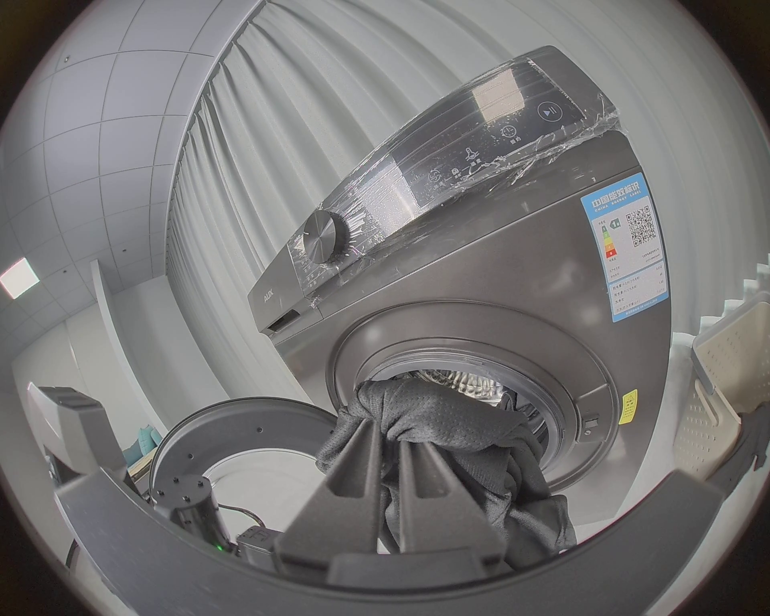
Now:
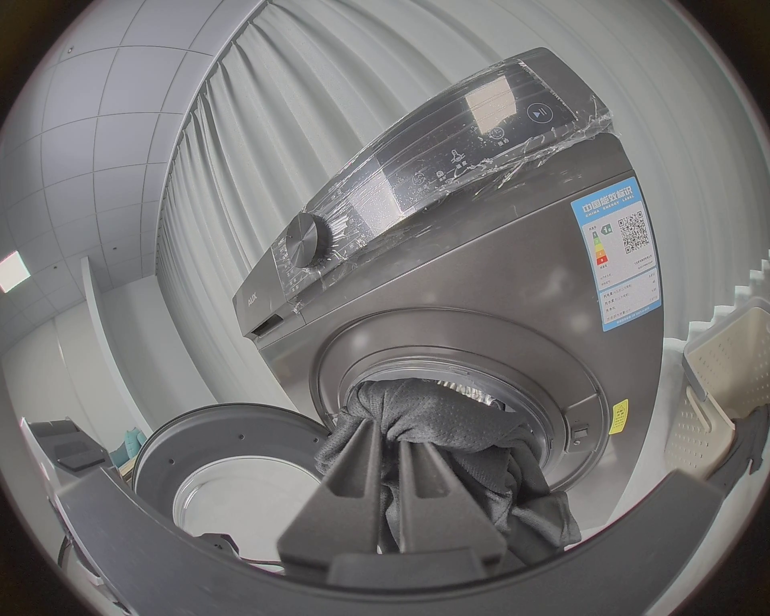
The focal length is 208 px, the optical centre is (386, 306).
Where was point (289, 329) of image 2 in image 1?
[305, 324]
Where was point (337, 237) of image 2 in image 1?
[355, 233]
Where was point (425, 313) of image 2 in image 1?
[441, 305]
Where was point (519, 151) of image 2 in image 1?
[531, 149]
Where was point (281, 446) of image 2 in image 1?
[298, 438]
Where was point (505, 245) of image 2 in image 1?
[519, 239]
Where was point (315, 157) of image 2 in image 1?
[322, 153]
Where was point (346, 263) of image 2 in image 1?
[364, 258]
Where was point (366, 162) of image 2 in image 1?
[382, 160]
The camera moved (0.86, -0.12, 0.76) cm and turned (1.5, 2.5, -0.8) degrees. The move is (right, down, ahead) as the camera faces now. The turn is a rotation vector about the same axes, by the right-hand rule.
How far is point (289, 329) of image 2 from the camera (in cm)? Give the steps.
In image 1: (305, 324)
Lens distortion: small
Corrected for the turn = (305, 324) rotated by (-1.5, -2.5, 0.8) degrees = (294, 329)
Disparity in x = 294 - 289 = 5 px, too small to triangulate
Depth by eye ≈ 30.5 cm
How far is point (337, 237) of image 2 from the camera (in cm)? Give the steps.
In image 1: (355, 233)
Lens distortion: small
Corrected for the turn = (355, 233) rotated by (-1.5, -2.5, 0.8) degrees = (347, 238)
Disparity in x = 347 - 337 = 10 px
Pixels from centre = 347 - 386 = -39 px
Depth = (focal length · move right - pixels from centre · move ahead) / disparity = (208 · 0.86 - (-39) · 0.76) / 10 = (178.88 - (-29.64)) / 10 = 208.52 / 10 = 20.9 cm
